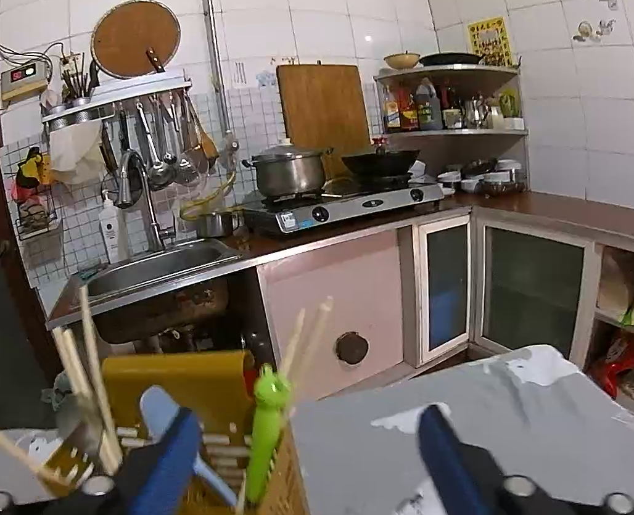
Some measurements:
The depth of the surface at (382, 413) is 0.36 m.
The surface at (615, 256) has a depth from the camera of 0.98 m.
From the viewpoint, the surface at (474, 137) is farther than the surface at (227, 175) by approximately 0.39 m.
The distance from the camera to the surface at (520, 338) is 1.36 m.
From where the picture was taken, the surface at (481, 83) is about 1.69 m away.
From the surface at (142, 293) to the surface at (615, 256) it is 1.45 m.
Measured from the camera, the surface at (142, 293) is 0.90 m away.
Measured in 3D, the distance from the surface at (227, 175) to the surface at (474, 137) is 1.33 m.
